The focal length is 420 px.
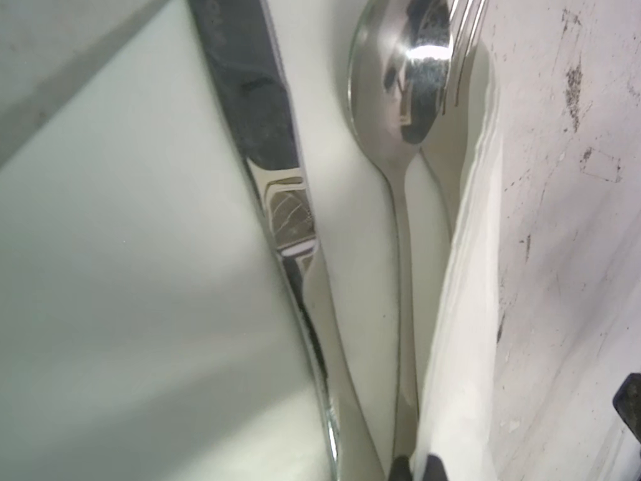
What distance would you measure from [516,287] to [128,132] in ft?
0.490

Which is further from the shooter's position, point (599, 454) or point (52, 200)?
point (599, 454)

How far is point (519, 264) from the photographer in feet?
0.553

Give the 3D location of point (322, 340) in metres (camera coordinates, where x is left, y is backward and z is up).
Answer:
(-0.002, -0.118, -0.025)

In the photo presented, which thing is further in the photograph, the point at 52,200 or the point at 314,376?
the point at 314,376

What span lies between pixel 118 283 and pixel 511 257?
0.138m

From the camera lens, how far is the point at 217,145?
98 mm

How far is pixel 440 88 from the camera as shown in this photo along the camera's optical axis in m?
0.106

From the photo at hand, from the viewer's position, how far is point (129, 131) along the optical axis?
0.090 meters

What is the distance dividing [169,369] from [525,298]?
0.145 meters

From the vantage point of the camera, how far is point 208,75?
95 mm

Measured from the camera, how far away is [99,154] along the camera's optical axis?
88 mm

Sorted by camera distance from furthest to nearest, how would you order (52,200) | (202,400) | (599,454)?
1. (599,454)
2. (202,400)
3. (52,200)

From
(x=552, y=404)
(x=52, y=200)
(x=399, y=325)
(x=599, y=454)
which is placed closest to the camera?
(x=52, y=200)

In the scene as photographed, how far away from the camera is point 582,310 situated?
0.212 metres

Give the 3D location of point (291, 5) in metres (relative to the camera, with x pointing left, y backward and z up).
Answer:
(0.005, -0.101, 0.050)

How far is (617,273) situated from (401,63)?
220 millimetres

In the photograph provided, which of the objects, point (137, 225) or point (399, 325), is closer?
point (137, 225)

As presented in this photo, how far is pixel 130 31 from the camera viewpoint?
87 millimetres

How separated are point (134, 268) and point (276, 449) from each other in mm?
58

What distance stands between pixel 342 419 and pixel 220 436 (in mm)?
36

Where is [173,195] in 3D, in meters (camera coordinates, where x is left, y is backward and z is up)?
(0.028, -0.095, 0.008)

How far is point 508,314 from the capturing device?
17.1 centimetres
